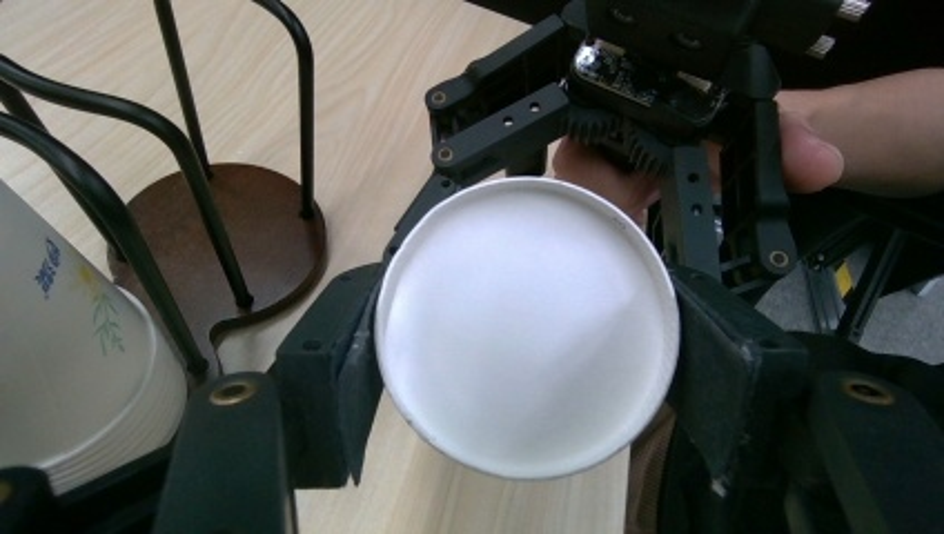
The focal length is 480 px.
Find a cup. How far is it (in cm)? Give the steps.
Pixel: (526, 321)
Edges: (375, 328), (677, 328)
Size in pixels = 677 - 375 = 302 px
Physical size ≈ 5.2 cm
Depth = focal length × physical size / size in pixels = 480 × 5.2 / 302 = 8.3 cm
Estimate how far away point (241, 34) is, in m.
0.377
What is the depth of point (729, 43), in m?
0.130
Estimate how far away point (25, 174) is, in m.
0.266
